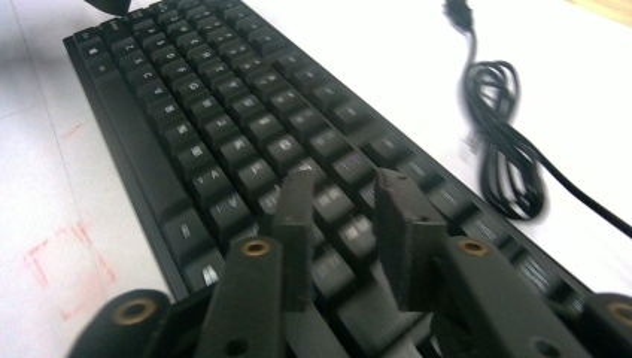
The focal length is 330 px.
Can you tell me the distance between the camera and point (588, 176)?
171 mm

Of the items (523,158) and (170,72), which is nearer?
(523,158)

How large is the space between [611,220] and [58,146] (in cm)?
27.2

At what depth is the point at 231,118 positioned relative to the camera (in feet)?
0.592

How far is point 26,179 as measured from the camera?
17.9 centimetres

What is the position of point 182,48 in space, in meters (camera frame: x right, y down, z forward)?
(-0.088, -0.086, 0.214)

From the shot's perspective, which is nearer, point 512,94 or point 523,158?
point 523,158

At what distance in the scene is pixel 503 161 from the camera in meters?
0.171

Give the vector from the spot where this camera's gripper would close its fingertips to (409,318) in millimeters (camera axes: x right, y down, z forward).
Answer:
(24, 42, 0)

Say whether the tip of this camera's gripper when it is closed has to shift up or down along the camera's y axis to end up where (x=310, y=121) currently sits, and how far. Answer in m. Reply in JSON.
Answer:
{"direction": "up", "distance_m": 0.036}

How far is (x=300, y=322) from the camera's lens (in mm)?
114

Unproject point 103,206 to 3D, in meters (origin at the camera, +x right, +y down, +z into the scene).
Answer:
(-0.110, 0.015, 0.167)

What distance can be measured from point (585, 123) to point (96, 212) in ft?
0.925

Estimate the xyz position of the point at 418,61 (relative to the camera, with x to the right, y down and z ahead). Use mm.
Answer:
(73, -83, 230)

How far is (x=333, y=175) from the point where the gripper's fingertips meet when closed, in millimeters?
40

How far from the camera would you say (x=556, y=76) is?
22.0 centimetres

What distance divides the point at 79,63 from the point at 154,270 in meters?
0.162

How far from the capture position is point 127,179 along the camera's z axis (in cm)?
16.0

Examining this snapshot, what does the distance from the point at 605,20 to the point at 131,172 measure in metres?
0.361

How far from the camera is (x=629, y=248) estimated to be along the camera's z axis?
0.148 m

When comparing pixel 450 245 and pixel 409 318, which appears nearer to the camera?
pixel 450 245

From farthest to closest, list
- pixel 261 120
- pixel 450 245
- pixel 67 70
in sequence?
pixel 67 70, pixel 261 120, pixel 450 245

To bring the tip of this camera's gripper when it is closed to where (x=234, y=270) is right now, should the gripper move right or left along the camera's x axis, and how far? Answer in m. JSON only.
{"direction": "left", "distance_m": 0.025}

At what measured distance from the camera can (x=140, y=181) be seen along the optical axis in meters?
0.155

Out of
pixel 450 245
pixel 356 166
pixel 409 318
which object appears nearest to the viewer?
pixel 450 245

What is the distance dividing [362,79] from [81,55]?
7.59 inches
